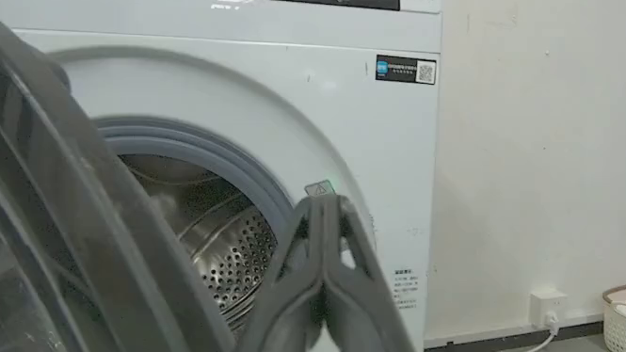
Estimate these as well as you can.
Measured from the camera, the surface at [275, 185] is 45.6 cm away.
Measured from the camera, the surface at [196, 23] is 40.7 cm away.
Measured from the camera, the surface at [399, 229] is 47.8 cm away.
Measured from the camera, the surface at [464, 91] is 106.3 cm away.
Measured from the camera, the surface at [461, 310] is 116.2 cm away.
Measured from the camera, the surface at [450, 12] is 102.2 cm away.
